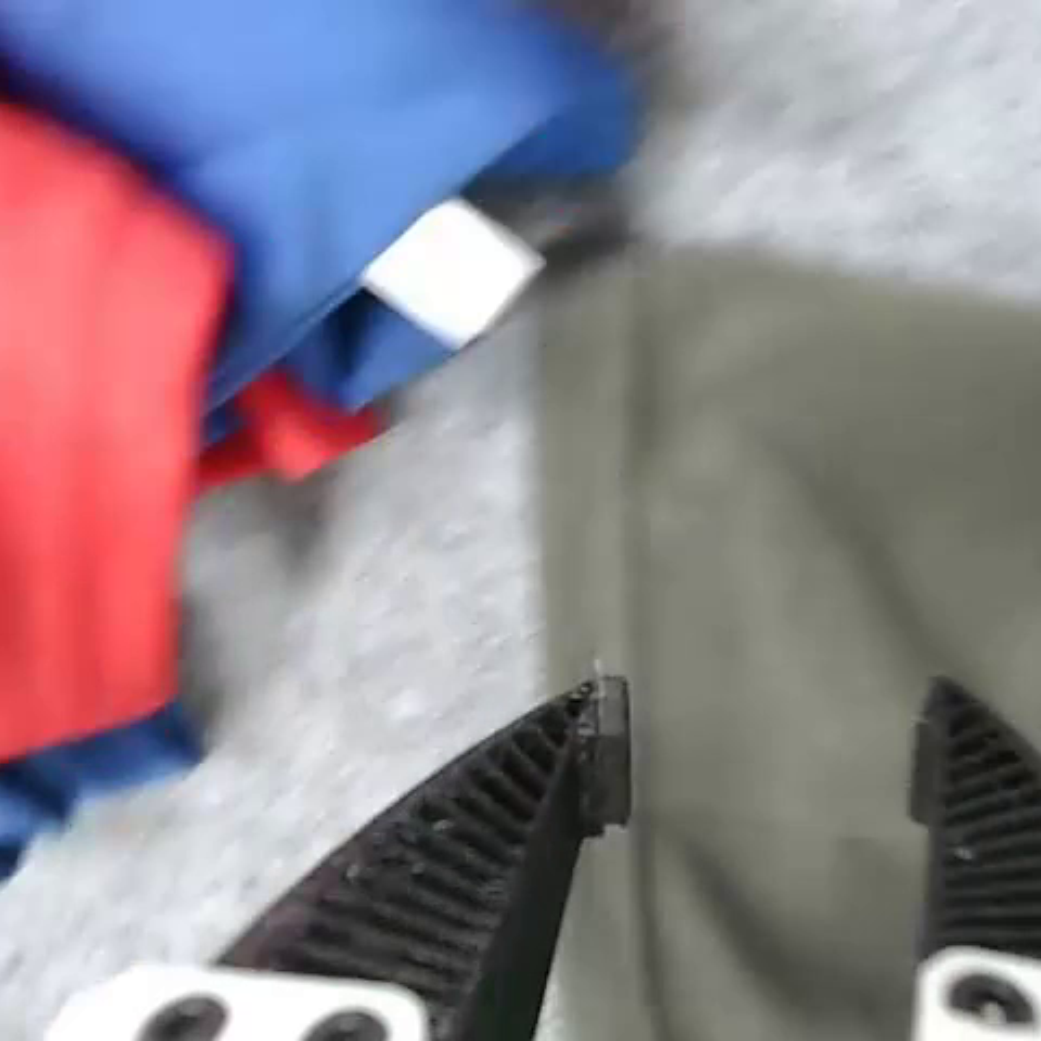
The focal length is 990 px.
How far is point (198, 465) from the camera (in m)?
0.165
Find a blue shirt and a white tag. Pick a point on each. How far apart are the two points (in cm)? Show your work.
Blue shirt: at (380, 133), depth ≈ 12.0 cm
White tag: at (450, 272), depth ≈ 12.9 cm
Offset in the image plane ≈ 1.6 cm
Depth offset = 12.9 − 12.0 = 0.9 cm
Total distance = √(offset in the image plane² + depth offset²) = √(1.6² + 0.9²) = 1.8 cm
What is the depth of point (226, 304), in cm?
12.9
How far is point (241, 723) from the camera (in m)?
0.188
